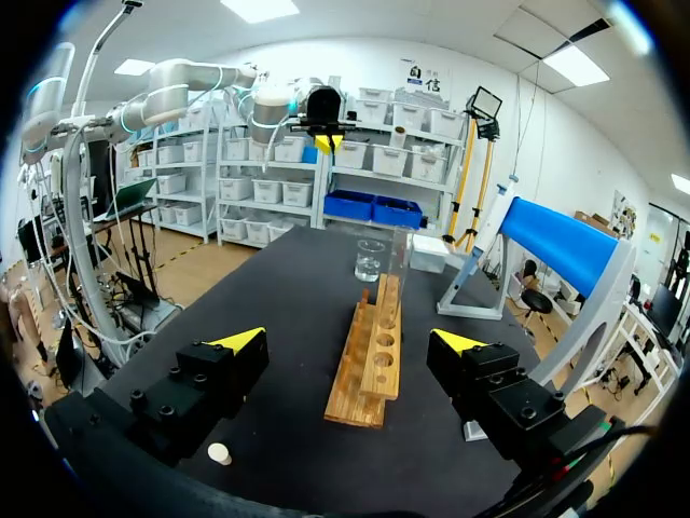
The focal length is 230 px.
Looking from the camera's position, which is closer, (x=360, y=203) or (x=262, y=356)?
(x=262, y=356)

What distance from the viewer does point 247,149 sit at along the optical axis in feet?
6.466

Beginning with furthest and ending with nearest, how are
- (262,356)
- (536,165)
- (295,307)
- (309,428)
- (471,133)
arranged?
1. (536,165)
2. (471,133)
3. (295,307)
4. (309,428)
5. (262,356)

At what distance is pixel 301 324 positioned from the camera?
37.2 centimetres

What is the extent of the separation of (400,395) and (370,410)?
0.059m

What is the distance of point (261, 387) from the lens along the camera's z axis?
240 millimetres

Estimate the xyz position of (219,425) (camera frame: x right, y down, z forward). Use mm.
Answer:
(-150, 199, 171)

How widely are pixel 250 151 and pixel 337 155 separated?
893 mm

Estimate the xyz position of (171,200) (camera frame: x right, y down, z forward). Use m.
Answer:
(-2.693, -0.797, 2.607)

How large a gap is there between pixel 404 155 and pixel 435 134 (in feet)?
1.149

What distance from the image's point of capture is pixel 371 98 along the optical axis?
1657mm

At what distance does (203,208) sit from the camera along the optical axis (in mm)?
2185

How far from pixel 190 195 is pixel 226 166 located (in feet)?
1.978

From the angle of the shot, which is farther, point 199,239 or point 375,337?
point 199,239

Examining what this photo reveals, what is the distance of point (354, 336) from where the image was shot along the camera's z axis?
34.2 cm

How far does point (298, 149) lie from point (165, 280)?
169.6 centimetres

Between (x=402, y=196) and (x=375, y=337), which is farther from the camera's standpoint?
(x=402, y=196)

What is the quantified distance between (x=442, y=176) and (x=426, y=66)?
1.294 metres

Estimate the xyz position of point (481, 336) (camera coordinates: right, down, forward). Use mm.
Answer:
(260, 164, 373)

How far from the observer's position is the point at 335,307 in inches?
17.04

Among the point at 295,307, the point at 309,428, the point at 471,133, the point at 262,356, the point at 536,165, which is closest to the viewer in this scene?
the point at 262,356

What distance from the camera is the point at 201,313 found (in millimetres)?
341

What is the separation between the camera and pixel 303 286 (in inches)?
19.05
